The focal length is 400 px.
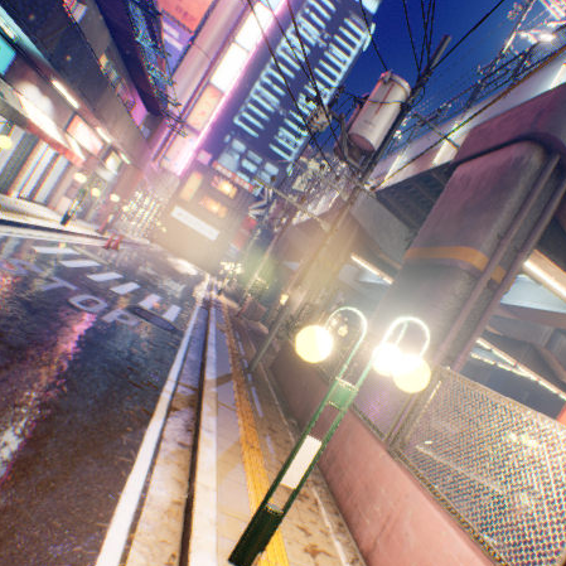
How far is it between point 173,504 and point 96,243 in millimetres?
17716

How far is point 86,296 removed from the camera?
31.1ft

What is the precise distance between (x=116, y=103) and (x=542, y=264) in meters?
16.1

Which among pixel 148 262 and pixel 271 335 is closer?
pixel 271 335

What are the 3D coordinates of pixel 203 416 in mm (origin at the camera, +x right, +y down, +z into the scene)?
(-1102, 1902, 5694)

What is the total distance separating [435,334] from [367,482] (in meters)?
4.84

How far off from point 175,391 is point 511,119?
10103 millimetres

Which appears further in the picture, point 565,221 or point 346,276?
point 346,276

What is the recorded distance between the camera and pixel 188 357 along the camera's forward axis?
9.10 m

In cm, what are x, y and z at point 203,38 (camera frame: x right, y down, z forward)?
(-516, -1624, 2884)

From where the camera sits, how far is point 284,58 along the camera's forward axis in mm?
82218

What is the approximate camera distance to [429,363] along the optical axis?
15.9 ft

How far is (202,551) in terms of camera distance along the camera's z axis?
3.06 meters

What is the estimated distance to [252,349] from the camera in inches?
531

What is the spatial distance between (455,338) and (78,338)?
7.50m

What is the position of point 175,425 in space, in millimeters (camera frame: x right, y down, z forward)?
(-1422, 1933, 5454)

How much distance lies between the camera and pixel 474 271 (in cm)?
873

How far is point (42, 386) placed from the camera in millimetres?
4706

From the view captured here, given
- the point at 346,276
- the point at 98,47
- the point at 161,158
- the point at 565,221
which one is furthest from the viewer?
the point at 346,276

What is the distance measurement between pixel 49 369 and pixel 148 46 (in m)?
13.9

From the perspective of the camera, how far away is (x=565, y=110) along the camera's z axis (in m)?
8.38

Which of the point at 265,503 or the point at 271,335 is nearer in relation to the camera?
the point at 265,503

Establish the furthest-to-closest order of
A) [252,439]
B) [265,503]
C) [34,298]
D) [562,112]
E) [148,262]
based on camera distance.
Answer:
[148,262] > [562,112] > [34,298] > [252,439] > [265,503]
